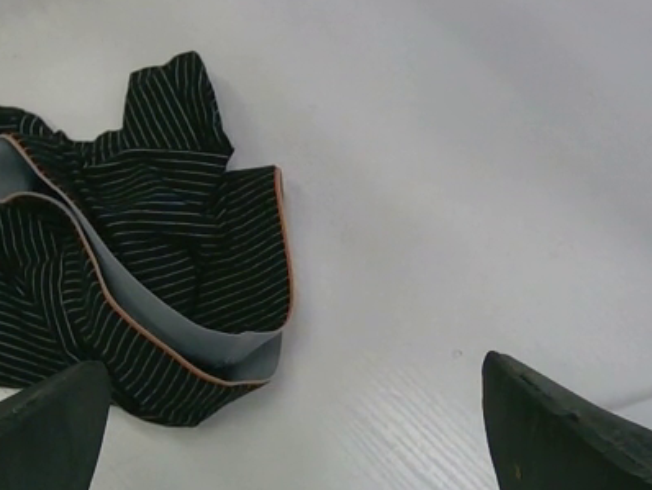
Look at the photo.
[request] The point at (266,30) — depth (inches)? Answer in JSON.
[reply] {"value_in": 15.8}
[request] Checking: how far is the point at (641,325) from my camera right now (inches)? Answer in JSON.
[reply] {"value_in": 14.1}
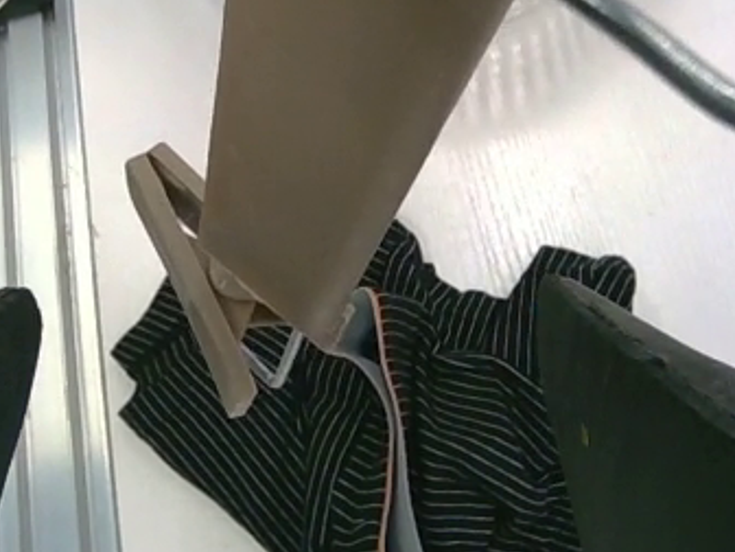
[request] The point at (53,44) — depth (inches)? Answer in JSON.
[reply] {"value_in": 18.7}
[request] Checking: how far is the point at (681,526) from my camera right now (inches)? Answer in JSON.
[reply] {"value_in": 3.8}
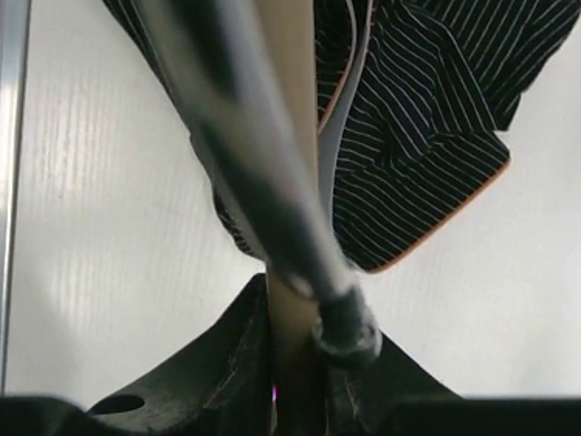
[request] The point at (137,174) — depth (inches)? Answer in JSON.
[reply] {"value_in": 12.0}
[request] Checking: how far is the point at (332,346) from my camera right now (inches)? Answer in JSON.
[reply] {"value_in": 3.8}
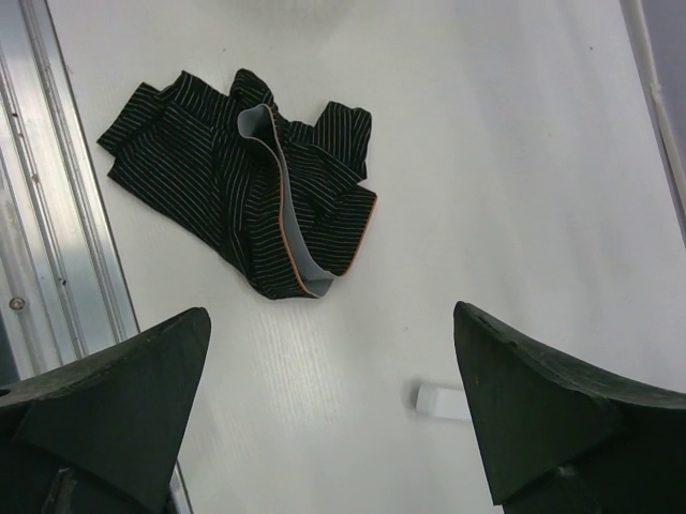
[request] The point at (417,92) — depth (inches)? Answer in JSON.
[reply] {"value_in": 18.2}
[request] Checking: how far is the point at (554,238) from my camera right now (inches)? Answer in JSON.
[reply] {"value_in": 20.2}
